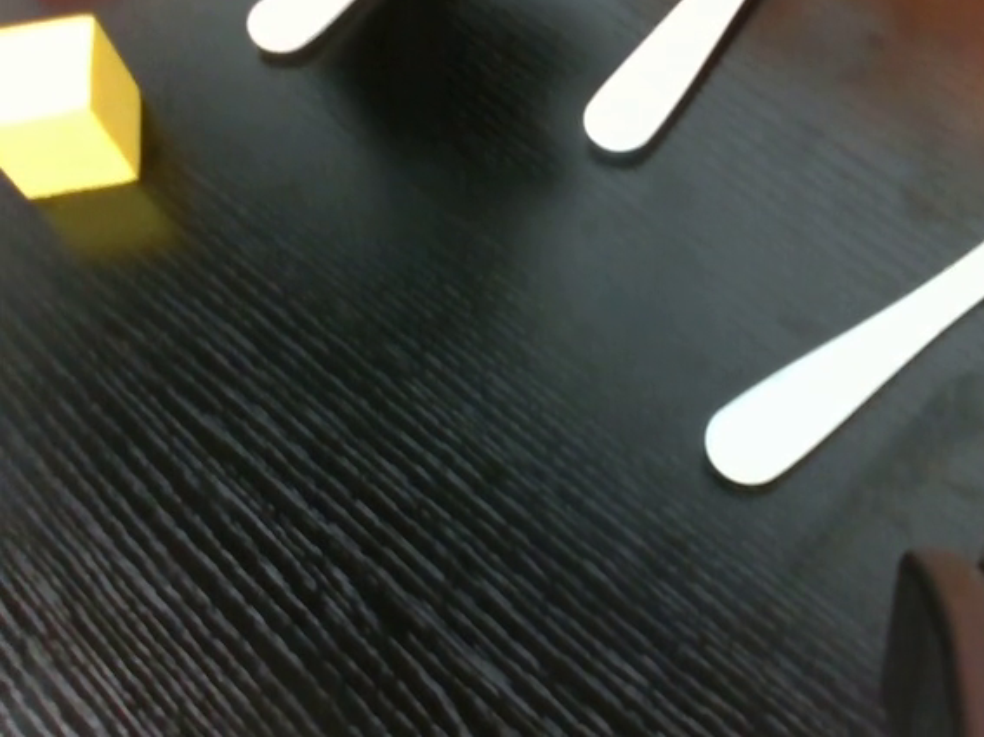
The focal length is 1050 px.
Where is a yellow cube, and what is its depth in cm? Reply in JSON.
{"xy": [72, 108], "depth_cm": 29.4}
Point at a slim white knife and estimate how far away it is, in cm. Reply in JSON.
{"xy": [781, 420], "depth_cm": 28.0}
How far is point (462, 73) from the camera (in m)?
0.341
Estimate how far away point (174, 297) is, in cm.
30.8
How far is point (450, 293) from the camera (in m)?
0.305
